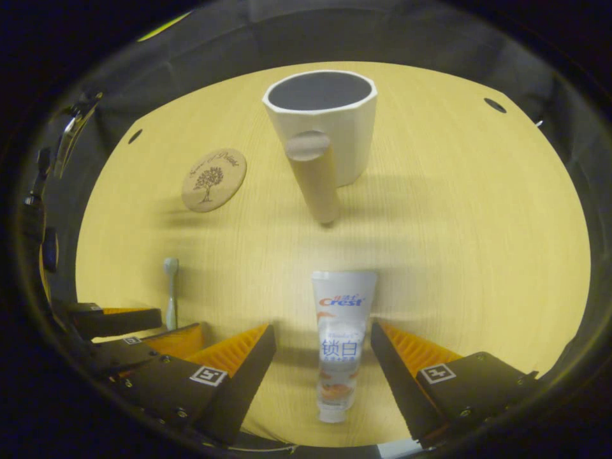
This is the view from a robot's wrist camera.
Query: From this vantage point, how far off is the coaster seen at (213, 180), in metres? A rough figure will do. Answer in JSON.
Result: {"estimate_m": 0.21}
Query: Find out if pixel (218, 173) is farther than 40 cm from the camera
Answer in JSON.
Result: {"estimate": false}
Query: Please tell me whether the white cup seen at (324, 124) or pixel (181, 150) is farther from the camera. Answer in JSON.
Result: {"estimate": "pixel (181, 150)"}
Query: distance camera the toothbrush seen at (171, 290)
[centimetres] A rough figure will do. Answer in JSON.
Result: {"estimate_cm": 17}
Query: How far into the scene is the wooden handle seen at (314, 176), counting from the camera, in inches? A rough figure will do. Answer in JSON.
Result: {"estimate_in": 4}
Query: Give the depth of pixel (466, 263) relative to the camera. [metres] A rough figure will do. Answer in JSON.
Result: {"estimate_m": 0.14}
